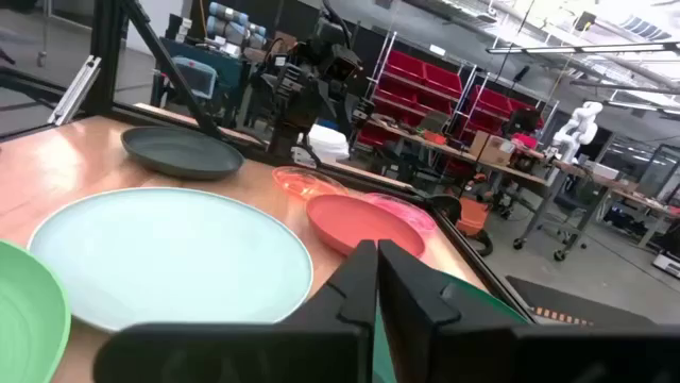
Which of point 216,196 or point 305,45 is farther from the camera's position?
point 305,45

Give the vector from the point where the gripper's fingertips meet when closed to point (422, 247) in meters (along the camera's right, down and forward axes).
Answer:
(0.114, 0.063, 0.417)

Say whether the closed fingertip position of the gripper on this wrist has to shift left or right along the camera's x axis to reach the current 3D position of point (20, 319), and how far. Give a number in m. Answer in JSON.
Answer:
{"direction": "left", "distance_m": 0.216}

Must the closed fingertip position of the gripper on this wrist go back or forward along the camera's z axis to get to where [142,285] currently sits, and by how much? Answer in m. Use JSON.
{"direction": "forward", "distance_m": 0.185}

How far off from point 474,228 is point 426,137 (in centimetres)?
94.6

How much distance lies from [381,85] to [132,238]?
4.487 metres

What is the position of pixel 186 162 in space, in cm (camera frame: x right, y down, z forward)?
(-25.7, -5.2, 57.0)

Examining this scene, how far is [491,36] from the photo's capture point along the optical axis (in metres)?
4.840

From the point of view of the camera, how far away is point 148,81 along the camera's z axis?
3.914 metres

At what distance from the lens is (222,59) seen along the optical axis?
98.36 inches

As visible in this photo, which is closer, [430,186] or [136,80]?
[430,186]

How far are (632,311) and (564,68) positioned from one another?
3.512 metres

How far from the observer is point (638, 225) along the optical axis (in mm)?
5481

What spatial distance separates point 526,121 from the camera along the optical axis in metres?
4.517

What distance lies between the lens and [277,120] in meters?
0.700

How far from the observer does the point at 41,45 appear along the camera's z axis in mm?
3789

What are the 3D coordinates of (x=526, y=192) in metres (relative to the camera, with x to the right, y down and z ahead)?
(2.413, -0.022, 4.460)

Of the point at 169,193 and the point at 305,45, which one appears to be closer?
the point at 169,193

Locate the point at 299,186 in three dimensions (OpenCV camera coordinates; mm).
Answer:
(-79, -13, 651)

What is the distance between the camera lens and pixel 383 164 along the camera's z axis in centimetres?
312.2

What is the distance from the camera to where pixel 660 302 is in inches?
136.92

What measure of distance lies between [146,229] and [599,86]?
6213 millimetres

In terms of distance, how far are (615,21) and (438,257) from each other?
5450 mm

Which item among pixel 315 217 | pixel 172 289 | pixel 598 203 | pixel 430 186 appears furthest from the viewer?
pixel 598 203

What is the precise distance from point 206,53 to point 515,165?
10.099 ft

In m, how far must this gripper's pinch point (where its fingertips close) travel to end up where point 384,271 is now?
0.020

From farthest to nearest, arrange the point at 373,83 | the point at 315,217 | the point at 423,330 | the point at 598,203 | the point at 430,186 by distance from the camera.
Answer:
the point at 373,83, the point at 598,203, the point at 430,186, the point at 315,217, the point at 423,330
